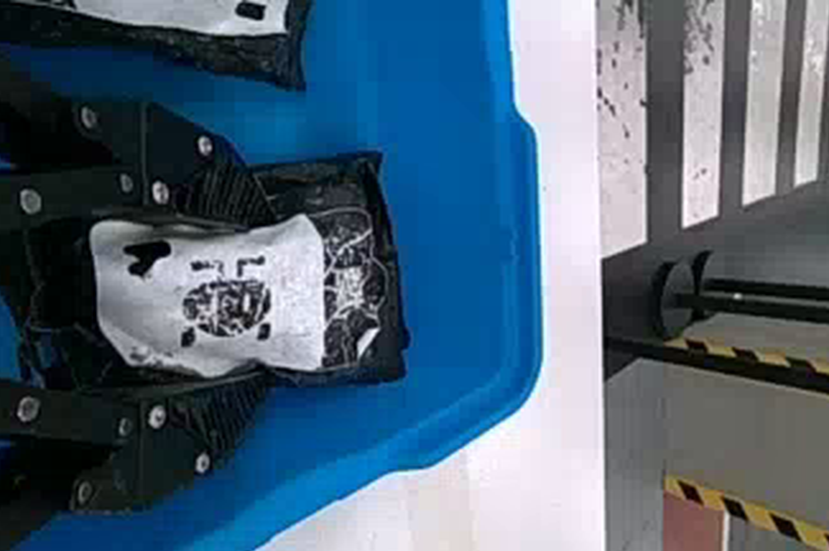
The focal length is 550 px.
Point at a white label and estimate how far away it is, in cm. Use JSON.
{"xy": [233, 279], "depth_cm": 17.2}
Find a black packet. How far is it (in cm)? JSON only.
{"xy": [212, 57], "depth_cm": 17.9}
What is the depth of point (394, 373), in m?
0.229
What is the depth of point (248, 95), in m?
0.217
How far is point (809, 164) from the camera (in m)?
3.651
